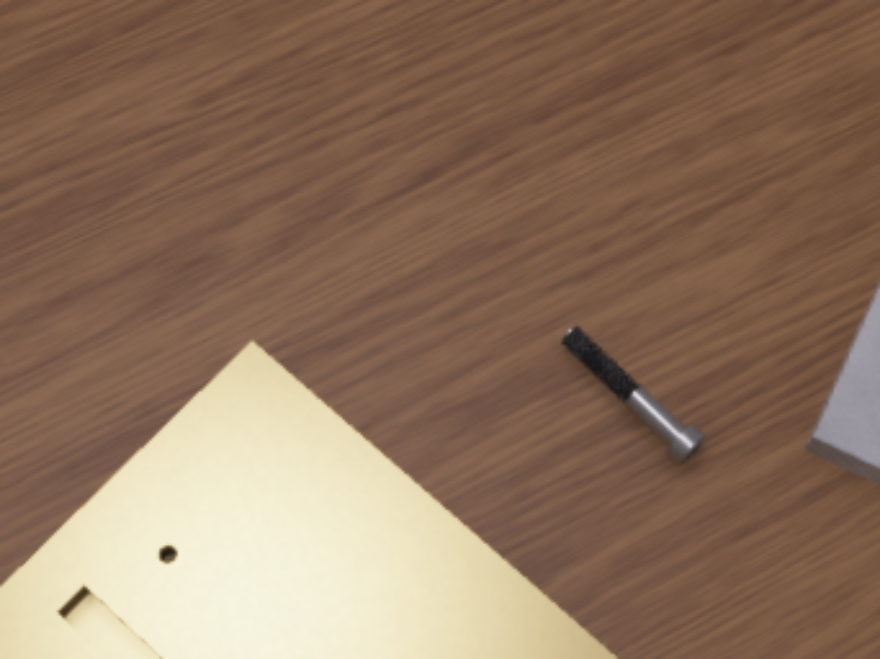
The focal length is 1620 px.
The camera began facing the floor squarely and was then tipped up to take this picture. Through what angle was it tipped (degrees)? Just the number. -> 22
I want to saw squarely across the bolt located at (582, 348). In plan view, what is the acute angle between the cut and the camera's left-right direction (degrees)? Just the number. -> 45
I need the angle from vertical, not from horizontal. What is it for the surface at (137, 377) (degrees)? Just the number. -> 90
